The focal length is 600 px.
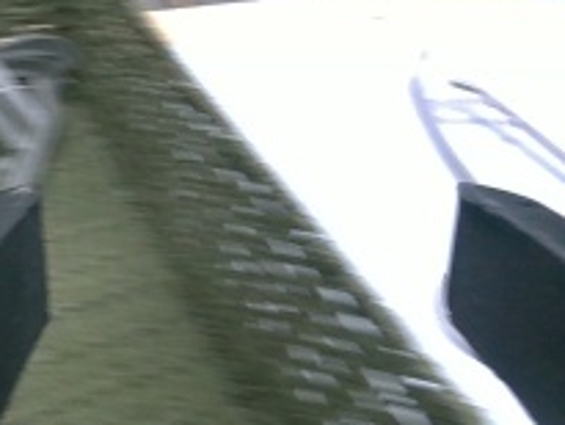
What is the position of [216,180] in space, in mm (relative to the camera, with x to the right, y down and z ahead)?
(-28, -13, 246)

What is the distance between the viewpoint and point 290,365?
0.755ft

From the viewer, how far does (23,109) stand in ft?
1.137

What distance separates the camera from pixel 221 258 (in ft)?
0.847

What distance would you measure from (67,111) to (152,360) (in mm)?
192

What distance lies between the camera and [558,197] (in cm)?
45.3

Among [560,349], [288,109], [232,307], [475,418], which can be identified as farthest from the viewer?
[288,109]

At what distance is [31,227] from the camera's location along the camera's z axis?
0.285 feet

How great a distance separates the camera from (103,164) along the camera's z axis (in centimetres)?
35.8

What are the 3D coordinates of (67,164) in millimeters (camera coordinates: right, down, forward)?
(-133, -30, 353)

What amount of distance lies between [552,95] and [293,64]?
9.30 inches

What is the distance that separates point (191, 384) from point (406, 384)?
0.415 ft

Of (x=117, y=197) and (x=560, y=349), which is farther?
(x=117, y=197)

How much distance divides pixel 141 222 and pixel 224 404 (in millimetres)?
114

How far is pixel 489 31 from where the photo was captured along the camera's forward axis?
2.069ft

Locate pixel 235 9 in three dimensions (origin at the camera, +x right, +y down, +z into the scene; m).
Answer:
(-0.048, -0.204, 0.589)

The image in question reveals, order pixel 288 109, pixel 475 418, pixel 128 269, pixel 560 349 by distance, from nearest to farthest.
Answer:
pixel 560 349 → pixel 475 418 → pixel 128 269 → pixel 288 109

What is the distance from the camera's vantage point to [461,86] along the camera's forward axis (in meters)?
0.537

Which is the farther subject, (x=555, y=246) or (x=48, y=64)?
(x=48, y=64)

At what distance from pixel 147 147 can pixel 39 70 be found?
5.02 inches

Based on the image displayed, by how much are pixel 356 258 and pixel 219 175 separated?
14.7 cm

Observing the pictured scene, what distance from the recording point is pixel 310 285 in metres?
0.207
